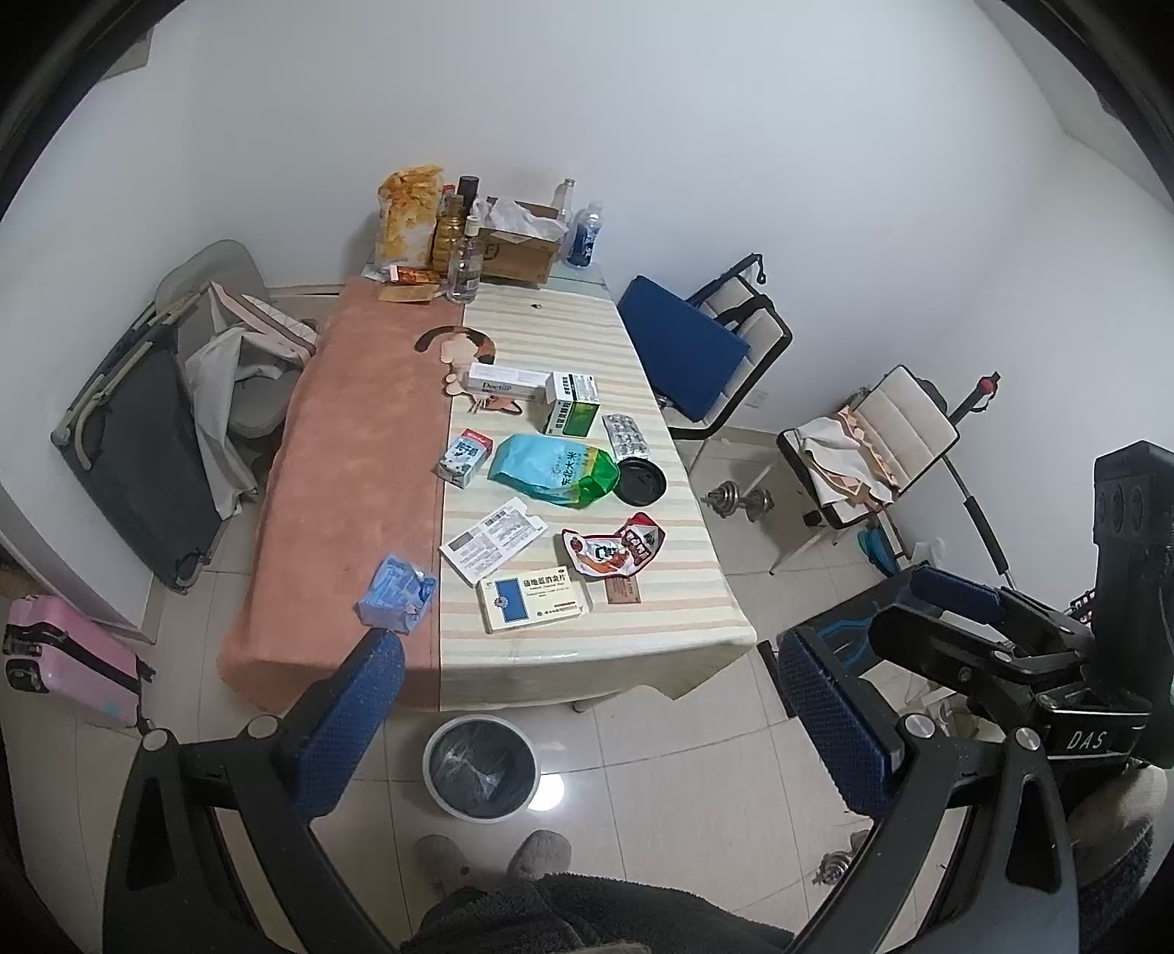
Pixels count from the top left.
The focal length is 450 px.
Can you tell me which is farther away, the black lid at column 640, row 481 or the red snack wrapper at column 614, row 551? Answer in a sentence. Between the black lid at column 640, row 481 and the red snack wrapper at column 614, row 551, the object deeper in the scene is the black lid.
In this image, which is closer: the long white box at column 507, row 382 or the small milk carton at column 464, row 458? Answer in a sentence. Of the long white box at column 507, row 382 and the small milk carton at column 464, row 458, the one in front from the camera's view is the small milk carton.
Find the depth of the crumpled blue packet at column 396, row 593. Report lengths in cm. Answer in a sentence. The range from the camera to the crumpled blue packet at column 396, row 593 is 52 cm.
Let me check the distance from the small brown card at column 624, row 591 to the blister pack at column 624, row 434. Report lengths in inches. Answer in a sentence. In the real scene, the small brown card at column 624, row 591 and the blister pack at column 624, row 434 are separated by 13 in, point to point.
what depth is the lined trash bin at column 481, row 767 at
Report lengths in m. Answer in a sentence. The lined trash bin at column 481, row 767 has a depth from the camera of 0.98 m.
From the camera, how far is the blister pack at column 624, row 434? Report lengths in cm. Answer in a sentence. The range from the camera to the blister pack at column 624, row 434 is 85 cm.
